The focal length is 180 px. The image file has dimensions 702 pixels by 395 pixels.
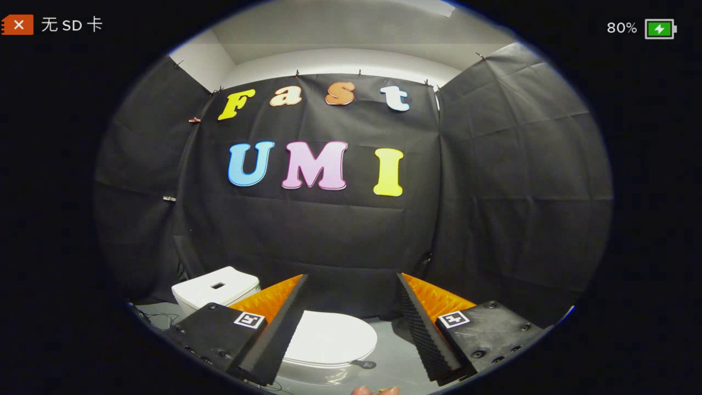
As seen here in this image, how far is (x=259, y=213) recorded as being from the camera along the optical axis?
3.115 feet

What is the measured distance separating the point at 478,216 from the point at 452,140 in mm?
585

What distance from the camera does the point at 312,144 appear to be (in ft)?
3.278

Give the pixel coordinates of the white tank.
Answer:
[215,288]

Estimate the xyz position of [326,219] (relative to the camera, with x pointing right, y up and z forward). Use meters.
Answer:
(-0.165, -0.122, 0.975)

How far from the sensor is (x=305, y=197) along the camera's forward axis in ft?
3.198

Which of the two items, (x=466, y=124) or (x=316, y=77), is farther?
(x=316, y=77)

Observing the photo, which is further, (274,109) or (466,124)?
(274,109)

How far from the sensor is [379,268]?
0.987 m

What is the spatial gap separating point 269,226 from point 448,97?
63.48 inches

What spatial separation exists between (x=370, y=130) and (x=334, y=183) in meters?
0.452

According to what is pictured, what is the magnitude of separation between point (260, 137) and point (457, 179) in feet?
4.176

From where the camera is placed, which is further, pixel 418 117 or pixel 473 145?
pixel 418 117

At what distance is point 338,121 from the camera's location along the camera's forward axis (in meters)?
1.023

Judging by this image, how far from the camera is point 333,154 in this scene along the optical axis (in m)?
1.002

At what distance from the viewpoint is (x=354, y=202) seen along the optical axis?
39.00 inches

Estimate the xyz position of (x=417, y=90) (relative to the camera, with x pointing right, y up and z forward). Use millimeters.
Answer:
(493, 1019, 1094)

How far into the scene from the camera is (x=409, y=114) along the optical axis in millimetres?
1065
